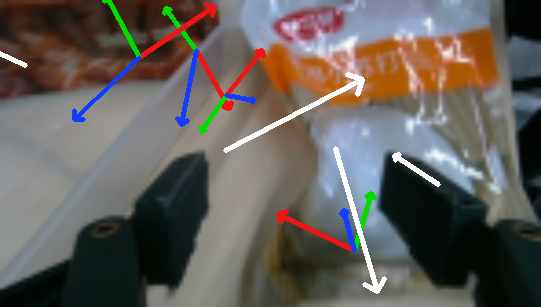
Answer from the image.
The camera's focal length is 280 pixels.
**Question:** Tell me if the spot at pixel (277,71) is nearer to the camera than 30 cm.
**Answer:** yes

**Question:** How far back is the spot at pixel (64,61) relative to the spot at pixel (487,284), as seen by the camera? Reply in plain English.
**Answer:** Just about 8.5 cm.

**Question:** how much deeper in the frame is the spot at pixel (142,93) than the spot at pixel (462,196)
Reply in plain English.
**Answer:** 11.0 cm more distance.

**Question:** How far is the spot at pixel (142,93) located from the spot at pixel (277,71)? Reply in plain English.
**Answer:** That's roughly 8.8 cm.

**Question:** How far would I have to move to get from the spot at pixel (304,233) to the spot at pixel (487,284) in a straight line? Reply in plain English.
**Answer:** Straight line: 6.8 cm.

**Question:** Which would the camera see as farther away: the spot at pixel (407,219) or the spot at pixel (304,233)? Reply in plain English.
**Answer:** The spot at pixel (304,233) sits farther back.

